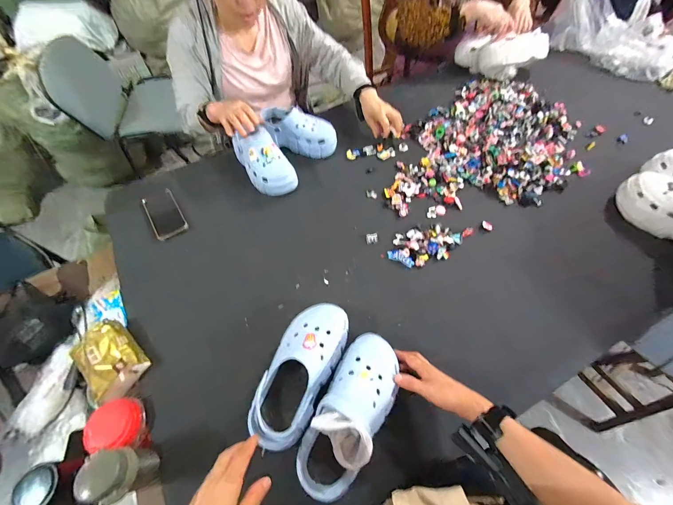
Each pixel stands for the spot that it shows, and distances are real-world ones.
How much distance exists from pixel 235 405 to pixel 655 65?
5.427ft

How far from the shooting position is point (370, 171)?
852 mm

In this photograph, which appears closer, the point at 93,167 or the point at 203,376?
the point at 203,376

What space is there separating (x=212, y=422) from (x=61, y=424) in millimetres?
317

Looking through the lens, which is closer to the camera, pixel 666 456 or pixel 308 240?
pixel 308 240

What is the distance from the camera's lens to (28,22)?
1605 mm

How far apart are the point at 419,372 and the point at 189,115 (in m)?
0.902

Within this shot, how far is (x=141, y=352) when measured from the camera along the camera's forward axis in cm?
60.1

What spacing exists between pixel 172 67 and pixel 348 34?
79.58 inches

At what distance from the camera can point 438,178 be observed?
0.801 metres

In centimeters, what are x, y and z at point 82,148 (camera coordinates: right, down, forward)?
(-128.9, -52.6, 147.3)

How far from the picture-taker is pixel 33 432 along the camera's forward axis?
0.610 m

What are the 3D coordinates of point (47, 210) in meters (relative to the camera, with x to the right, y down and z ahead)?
(-1.845, -0.270, 1.850)

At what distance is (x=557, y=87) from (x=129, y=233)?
156.2cm

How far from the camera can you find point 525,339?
0.650 m

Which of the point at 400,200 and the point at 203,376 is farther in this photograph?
the point at 400,200

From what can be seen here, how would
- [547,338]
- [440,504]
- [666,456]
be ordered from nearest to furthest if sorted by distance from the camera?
[440,504]
[547,338]
[666,456]

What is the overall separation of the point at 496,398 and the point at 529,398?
0.069m

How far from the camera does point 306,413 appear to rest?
48.4 centimetres

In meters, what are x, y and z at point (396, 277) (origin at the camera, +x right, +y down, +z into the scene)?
(0.169, 0.069, 0.815)

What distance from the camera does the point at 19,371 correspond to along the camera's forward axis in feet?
2.268

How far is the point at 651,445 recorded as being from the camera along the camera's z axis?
1.107 meters

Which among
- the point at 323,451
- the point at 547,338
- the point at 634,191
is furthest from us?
the point at 634,191
